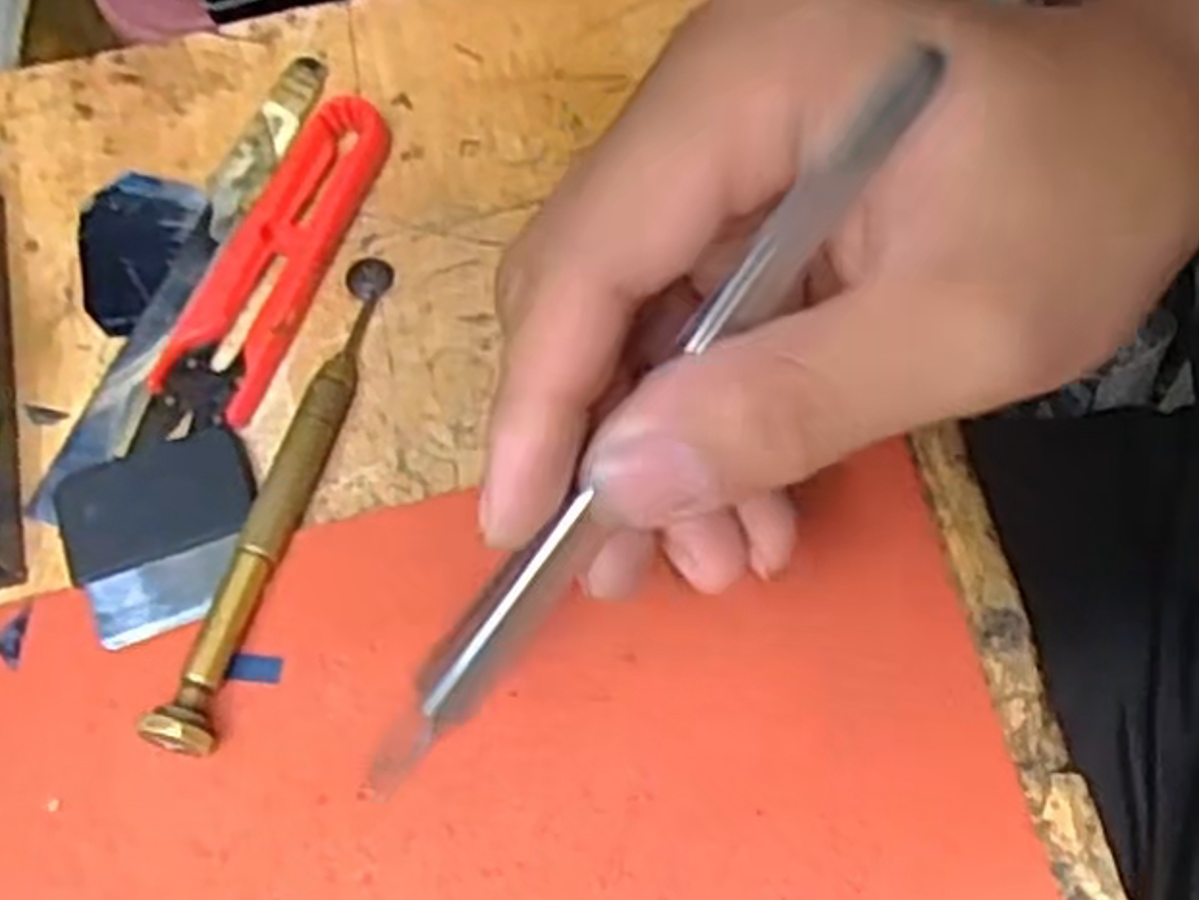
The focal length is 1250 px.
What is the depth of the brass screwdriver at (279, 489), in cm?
26.1
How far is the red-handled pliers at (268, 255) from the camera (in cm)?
28.2
